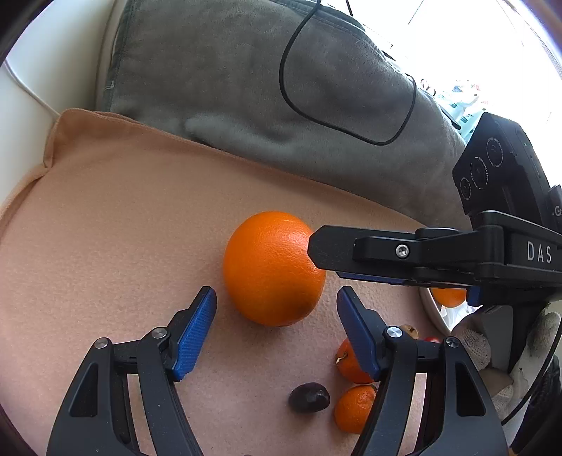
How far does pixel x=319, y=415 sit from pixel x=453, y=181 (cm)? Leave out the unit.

36.3

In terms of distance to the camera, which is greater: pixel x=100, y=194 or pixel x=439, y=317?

pixel x=439, y=317

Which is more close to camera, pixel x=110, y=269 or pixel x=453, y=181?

pixel x=110, y=269

